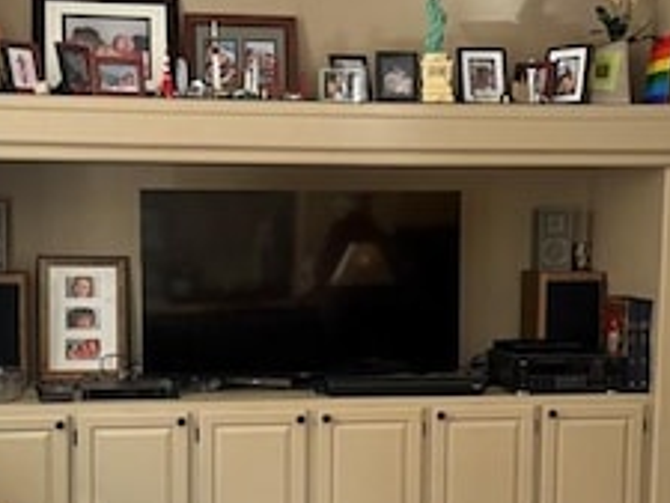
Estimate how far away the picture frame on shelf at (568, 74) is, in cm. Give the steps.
Edges: (568, 45), (568, 103)
Real size: about 22.8 cm
Size in pixels = 103 - 45 = 58 px
Focal length: about 1280 px
Depth = focal length * real size / size in pixels = 1280 * 22.8 / 58 = 503.2 cm
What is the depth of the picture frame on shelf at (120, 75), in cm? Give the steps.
Edges: (92, 72), (146, 72)
Real size: about 20.1 cm
Size in pixels = 146 - 92 = 54 px
Depth = focal length * real size / size in pixels = 1280 * 20.1 / 54 = 476.4 cm
